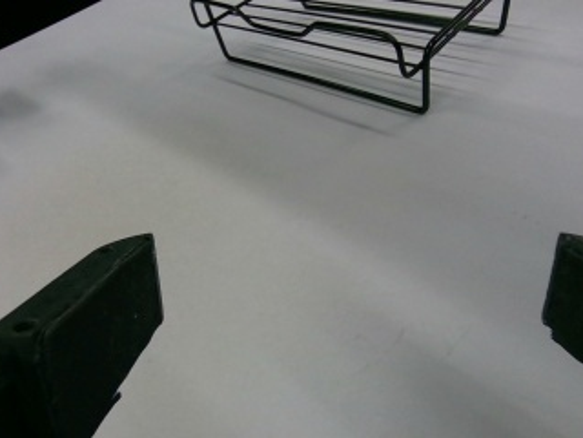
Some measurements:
Give me the range from the camera to pixel 177,283.
about 19.7 cm
How far off is pixel 243,199 from pixel 299,395?
about 11.4 cm
Tell me how far it is between pixel 447,345 and pixel 245,325.
about 8.3 cm
how far pixel 177,283 from pixel 507,285
about 14.9 cm
Is pixel 447,345 nearer the camera than pixel 243,199, or is it the reverse?
pixel 447,345
Quick one: depth of pixel 399,353?
about 14.8 cm
